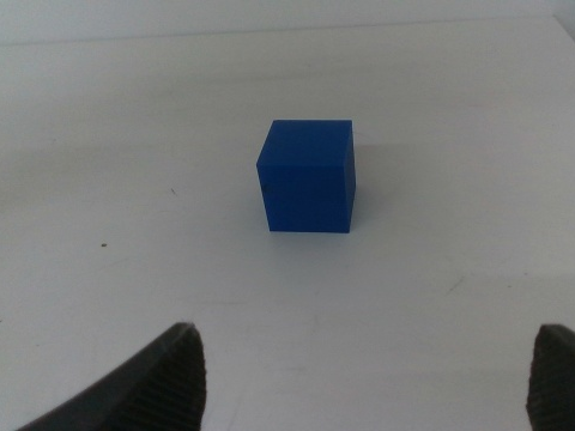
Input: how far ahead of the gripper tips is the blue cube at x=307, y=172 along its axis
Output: about 19.8 cm
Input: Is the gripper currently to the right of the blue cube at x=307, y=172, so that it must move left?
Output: yes
